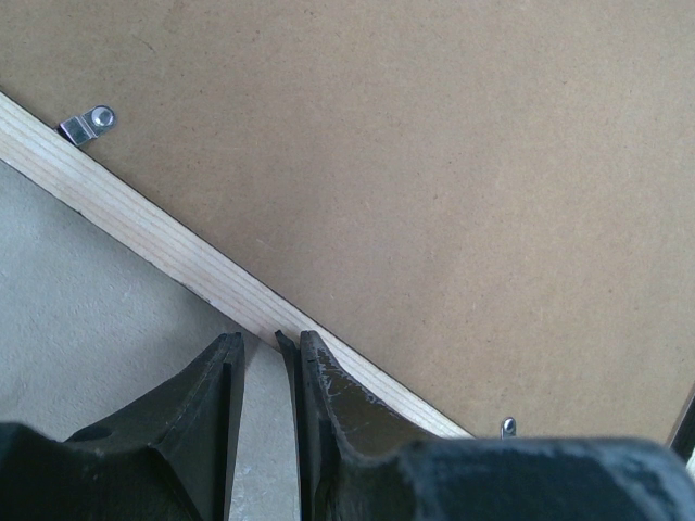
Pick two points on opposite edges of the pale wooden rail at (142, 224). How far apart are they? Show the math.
Physical size ≈ 1.4 cm
Opposite edges: (128, 246), (156, 206)
Apparent size = √((156 - 128)² + (246 - 206)²) = 49 px
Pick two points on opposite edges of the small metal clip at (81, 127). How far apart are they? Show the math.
Physical size ≈ 1.6 cm
Opposite edges: (64, 136), (114, 113)
Apparent size = √((114 - 64)² + (136 - 113)²) = 55 px
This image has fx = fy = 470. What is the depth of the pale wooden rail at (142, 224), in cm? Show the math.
Depth = focal length × physical size / apparent size = 470 × 1.4 / 49 = 13.4 cm
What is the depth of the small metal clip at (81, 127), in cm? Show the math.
Depth = focal length × physical size / apparent size = 470 × 1.6 / 55 = 13.7 cm
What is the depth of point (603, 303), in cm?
21.3
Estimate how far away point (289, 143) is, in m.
0.16
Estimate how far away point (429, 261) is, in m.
0.18
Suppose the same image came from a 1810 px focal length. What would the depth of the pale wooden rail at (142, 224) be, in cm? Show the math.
Depth = focal length × physical size / apparent size = 1810 × 1.4 / 49 = 51.7 cm
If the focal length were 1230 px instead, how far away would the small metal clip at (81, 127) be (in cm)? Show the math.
Depth = focal length × physical size / apparent size = 1230 × 1.6 / 55 = 35.8 cm
